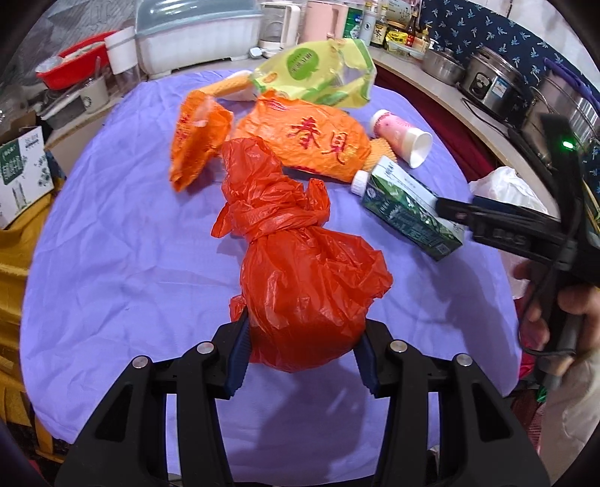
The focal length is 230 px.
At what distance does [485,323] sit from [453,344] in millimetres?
65

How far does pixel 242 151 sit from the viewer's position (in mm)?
147

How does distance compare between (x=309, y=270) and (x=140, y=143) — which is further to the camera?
(x=140, y=143)

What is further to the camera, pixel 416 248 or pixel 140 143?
pixel 140 143

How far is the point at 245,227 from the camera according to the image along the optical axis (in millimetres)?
127

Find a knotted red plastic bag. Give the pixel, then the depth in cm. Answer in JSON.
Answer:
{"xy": [308, 285], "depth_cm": 9.5}

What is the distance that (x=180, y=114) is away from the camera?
0.723 feet

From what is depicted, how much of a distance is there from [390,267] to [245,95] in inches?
13.22

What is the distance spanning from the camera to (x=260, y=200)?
132mm

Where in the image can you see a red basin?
(71,67)

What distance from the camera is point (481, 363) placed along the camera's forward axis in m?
0.171

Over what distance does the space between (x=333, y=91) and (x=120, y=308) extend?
32.4cm

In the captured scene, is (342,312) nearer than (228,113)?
Yes

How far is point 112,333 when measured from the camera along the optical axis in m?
0.138

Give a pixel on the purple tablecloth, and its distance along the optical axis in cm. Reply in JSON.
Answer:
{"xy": [131, 244], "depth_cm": 18.1}

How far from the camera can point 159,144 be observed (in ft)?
0.827

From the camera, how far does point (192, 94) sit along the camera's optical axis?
0.688 ft

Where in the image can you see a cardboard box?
[23, 169]

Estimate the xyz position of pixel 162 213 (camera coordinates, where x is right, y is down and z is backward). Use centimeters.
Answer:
(-14.0, -3.0, -20.3)

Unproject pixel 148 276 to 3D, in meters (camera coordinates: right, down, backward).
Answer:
(-0.135, 0.029, -0.171)

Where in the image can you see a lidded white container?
[195,38]

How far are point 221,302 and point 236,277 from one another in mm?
26
